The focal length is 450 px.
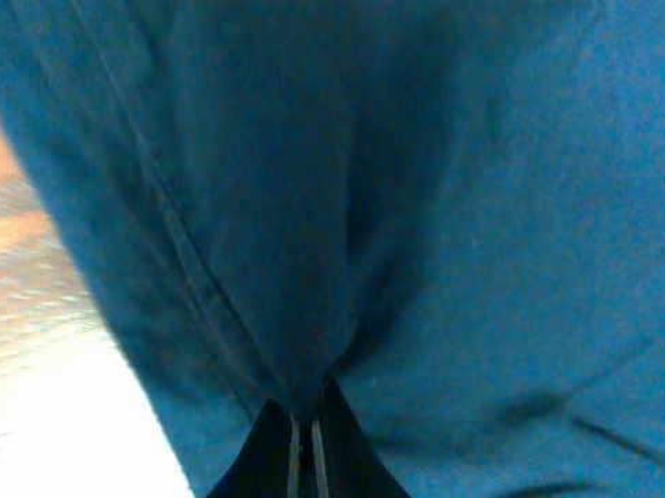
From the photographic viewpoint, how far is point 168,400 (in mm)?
131

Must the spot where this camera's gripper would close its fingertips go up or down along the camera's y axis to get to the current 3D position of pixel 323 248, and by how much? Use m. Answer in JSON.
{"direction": "up", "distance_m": 0.035}

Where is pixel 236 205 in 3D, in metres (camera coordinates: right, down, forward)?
(-0.028, -0.013, 0.130)

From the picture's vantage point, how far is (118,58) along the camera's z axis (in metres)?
0.121

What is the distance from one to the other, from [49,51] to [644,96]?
181 millimetres

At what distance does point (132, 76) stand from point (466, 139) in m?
0.100

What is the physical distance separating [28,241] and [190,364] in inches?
2.27

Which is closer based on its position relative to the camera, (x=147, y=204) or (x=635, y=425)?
(x=147, y=204)

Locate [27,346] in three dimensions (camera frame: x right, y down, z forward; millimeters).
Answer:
(-86, 28, 121)

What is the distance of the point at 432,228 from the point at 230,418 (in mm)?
84

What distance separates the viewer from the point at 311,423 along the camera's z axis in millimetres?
74

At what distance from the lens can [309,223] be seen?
0.134 meters

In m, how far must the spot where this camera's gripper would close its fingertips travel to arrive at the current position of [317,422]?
0.022

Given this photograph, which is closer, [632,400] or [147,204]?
[147,204]

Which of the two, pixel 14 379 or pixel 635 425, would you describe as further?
pixel 635 425

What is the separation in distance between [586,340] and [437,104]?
0.089m

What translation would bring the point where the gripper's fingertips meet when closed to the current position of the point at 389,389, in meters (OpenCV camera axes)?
(0.024, 0.008, 0.044)

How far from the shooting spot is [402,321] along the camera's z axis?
5.46 inches

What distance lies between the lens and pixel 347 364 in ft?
0.450

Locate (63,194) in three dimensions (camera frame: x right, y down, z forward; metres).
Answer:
(-0.076, -0.015, 0.122)

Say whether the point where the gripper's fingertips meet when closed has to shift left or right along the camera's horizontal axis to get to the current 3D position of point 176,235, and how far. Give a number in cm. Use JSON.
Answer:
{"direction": "left", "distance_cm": 3.8}

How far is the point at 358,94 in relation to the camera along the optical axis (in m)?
0.135

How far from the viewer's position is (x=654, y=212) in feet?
0.498

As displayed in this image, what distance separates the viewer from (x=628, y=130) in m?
0.150

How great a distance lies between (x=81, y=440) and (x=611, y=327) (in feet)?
0.547
